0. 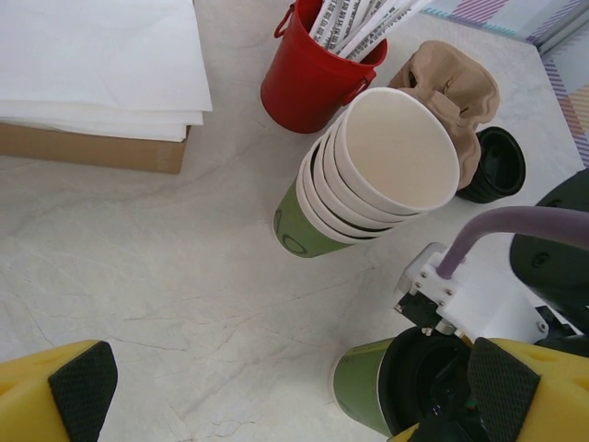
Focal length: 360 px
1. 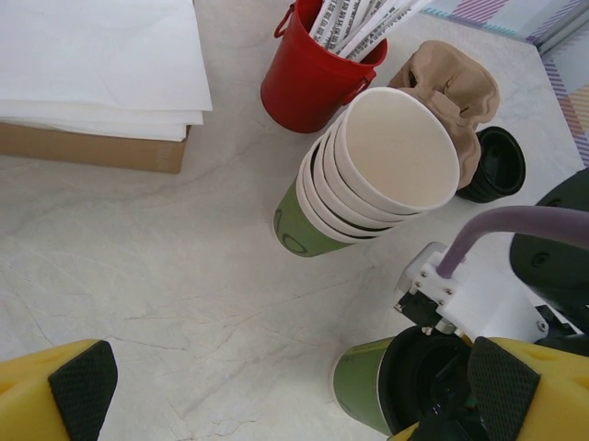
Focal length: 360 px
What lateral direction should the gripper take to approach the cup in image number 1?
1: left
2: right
2
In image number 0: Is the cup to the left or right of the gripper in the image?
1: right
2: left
1
